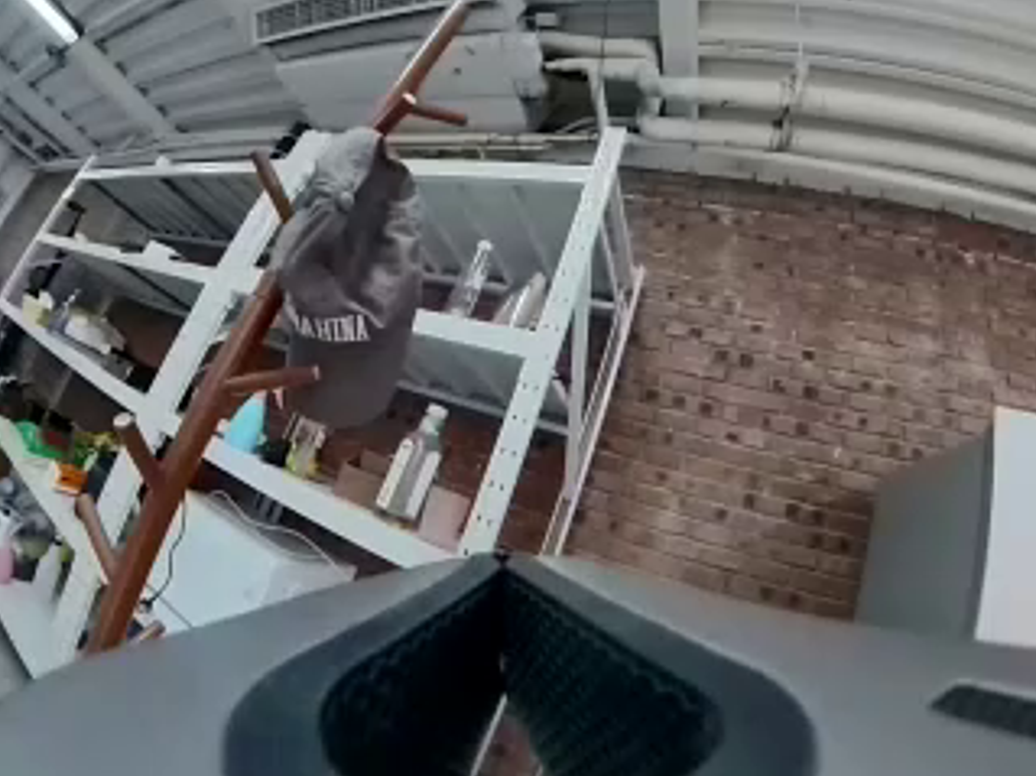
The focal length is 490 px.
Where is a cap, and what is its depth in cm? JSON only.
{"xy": [349, 238], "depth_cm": 39.3}
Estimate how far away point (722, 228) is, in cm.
162.3
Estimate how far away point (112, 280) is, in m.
2.428
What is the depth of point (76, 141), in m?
4.137
